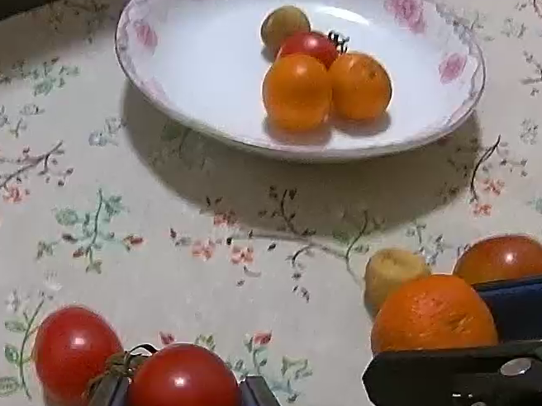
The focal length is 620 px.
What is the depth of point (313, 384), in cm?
20.9
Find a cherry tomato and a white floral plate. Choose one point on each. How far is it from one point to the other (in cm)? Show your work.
Cherry tomato: at (320, 46), depth ≈ 28.5 cm
White floral plate: at (187, 35), depth ≈ 32.3 cm
Offset in the image plane ≈ 6.7 cm
Depth offset = 32.3 - 28.5 = 3.8 cm
Distance = √(offset in the image plane² + depth offset²) = √(6.7² + 3.8²) = 7.7 cm
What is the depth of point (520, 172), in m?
0.272
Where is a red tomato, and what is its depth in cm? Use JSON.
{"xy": [183, 396], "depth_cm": 14.2}
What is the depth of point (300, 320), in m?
0.227
